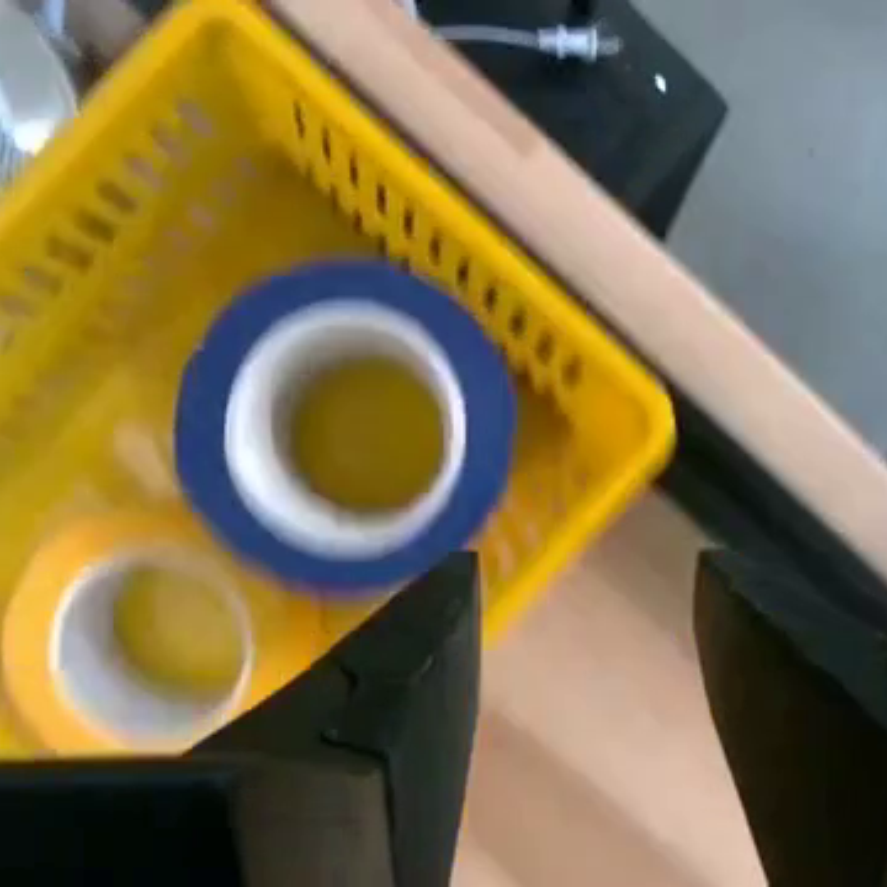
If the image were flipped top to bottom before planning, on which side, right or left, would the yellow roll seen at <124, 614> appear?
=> Left.
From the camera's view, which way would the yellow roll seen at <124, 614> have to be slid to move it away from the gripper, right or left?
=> Left.
